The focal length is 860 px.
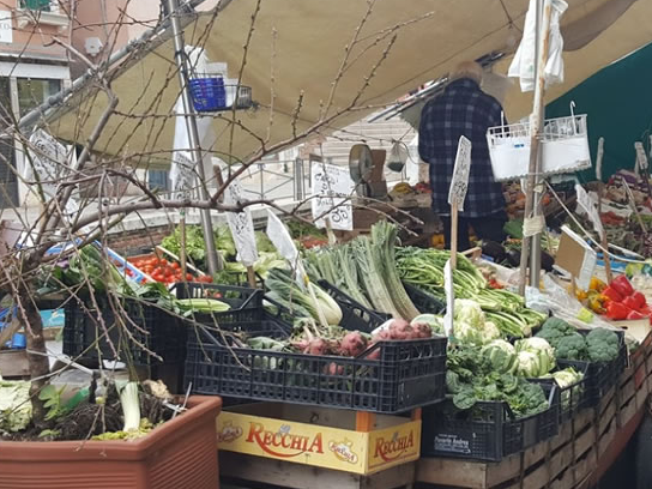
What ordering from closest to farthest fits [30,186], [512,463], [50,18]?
[30,186]
[512,463]
[50,18]

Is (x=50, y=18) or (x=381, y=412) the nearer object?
(x=381, y=412)

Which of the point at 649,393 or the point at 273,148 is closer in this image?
the point at 273,148

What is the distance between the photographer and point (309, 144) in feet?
86.4

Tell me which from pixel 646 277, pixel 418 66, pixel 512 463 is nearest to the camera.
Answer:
pixel 512 463

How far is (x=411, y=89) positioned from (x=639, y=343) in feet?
18.1

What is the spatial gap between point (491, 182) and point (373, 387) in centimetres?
562

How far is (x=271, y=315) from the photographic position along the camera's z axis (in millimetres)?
4258

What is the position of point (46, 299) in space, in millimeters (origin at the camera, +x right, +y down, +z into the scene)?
(-1285, 251, 3939)

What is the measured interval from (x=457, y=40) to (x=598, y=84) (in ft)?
20.5

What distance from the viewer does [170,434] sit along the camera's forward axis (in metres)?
2.97

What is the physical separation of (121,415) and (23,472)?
1.34ft

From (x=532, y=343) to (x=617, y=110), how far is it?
10903 millimetres

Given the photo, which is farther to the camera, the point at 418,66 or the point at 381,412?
the point at 418,66

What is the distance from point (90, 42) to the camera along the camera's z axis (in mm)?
24633

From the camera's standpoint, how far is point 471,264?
5.90 meters

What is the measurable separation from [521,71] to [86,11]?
23.3 m

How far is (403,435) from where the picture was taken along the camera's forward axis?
3360 mm

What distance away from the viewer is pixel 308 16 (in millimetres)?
7420

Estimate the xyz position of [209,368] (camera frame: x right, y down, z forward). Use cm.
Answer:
(-48, 50, 349)

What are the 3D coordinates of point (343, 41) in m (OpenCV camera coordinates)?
(0.16, -1.89, 7.99)

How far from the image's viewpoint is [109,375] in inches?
133

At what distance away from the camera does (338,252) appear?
5379 mm
